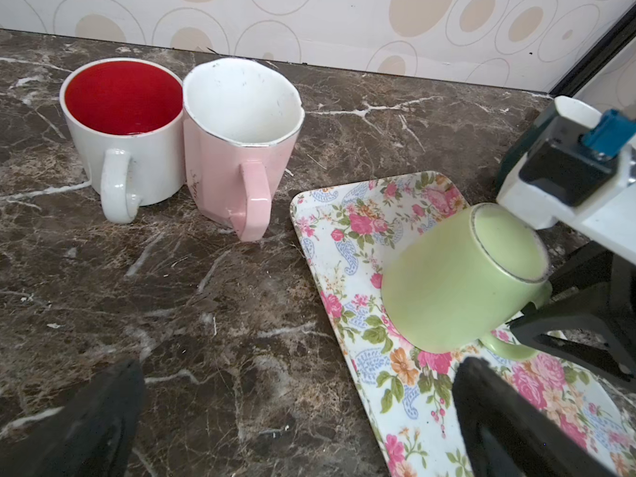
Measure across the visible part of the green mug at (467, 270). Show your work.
Real size ≈ 10.4 cm
Edges: (461, 347), (474, 205)
Apparent size = √((474 - 461)² + (347 - 205)²) = 143 px
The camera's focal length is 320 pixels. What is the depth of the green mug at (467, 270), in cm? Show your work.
Depth = focal length · real size / apparent size = 320 · 10.4 / 143 = 23.3 cm
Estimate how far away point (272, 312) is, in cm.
25.1
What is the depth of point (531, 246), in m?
0.208
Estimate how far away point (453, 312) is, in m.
0.224
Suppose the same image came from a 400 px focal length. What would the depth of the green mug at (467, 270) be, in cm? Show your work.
Depth = focal length · real size / apparent size = 400 · 10.4 / 143 = 29.1 cm
